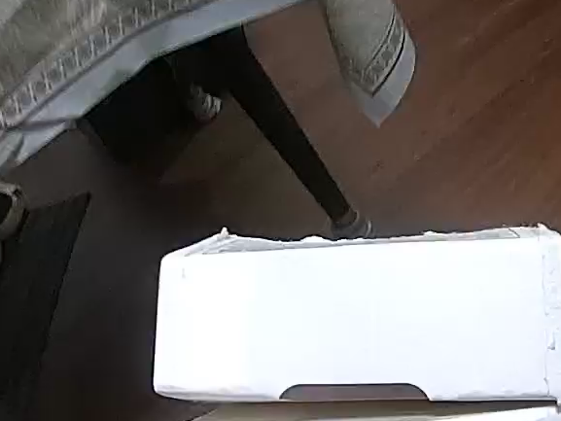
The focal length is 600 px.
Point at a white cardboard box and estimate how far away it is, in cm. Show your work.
Pixel: (438, 314)
Opposite edges: (362, 398), (364, 239)
Size in the image = sqrt((364 - 362)**2 + (398 - 239)**2) = 159 px
Physical size ~ 2.8 cm
Distance = focal length * physical size / size in the image = 600 * 2.8 / 159 = 10.6 cm
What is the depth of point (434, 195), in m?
0.87
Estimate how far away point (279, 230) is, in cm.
90.4
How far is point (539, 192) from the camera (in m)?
0.82
